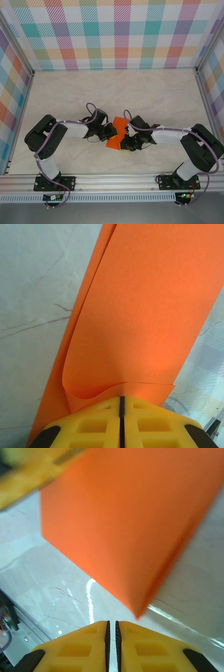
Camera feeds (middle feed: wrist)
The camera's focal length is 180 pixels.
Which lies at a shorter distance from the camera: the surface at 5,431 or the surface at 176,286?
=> surface at 5,431
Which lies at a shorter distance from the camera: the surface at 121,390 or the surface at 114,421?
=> surface at 114,421
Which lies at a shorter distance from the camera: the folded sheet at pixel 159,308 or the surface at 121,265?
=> surface at 121,265
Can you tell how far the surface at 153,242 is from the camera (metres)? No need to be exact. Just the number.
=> 0.07
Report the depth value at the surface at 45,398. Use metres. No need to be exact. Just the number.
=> 0.06
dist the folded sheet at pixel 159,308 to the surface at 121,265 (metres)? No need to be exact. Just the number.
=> 0.03
